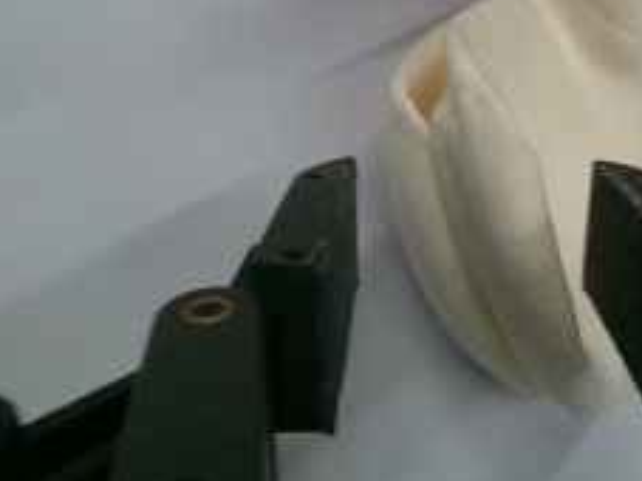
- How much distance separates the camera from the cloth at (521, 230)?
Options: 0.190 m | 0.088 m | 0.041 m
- 0.088 m
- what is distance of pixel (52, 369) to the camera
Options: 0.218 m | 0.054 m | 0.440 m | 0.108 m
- 0.108 m
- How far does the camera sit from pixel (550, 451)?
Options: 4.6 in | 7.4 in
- 4.6 in
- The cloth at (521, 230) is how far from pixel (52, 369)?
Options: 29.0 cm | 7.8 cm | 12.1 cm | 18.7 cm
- 7.8 cm
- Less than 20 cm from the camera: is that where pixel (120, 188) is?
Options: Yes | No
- Yes
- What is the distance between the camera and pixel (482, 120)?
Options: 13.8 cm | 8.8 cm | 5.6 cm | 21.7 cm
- 8.8 cm
